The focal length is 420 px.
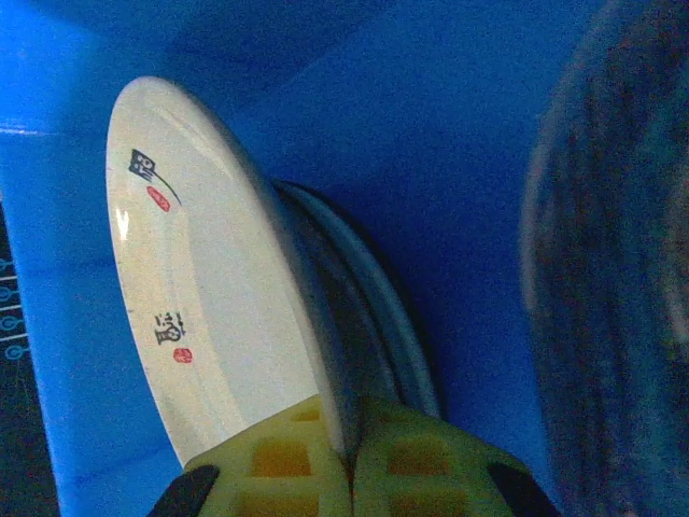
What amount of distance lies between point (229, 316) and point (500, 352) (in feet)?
0.273

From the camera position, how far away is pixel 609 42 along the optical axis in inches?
3.24

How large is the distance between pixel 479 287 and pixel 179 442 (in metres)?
0.138

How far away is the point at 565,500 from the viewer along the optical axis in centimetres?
10.5

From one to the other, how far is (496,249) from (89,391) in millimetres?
185

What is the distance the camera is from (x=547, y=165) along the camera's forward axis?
0.311 feet

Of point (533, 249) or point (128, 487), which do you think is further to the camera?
point (128, 487)

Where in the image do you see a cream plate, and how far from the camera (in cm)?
[215,280], 13.8 cm

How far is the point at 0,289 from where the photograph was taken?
514 mm

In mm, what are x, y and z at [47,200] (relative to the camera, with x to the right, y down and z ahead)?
(-130, -27, 181)

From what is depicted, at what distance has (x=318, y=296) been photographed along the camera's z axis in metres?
0.068

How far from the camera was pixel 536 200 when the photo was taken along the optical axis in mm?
100

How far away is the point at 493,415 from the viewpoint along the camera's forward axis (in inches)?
4.74

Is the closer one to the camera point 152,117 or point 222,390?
point 152,117

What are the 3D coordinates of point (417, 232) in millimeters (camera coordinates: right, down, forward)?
(22, -10, 131)

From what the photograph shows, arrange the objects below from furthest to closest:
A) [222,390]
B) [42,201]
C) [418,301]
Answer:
[42,201]
[222,390]
[418,301]

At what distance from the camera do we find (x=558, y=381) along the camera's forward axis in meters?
0.102

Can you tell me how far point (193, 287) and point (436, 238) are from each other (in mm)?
88
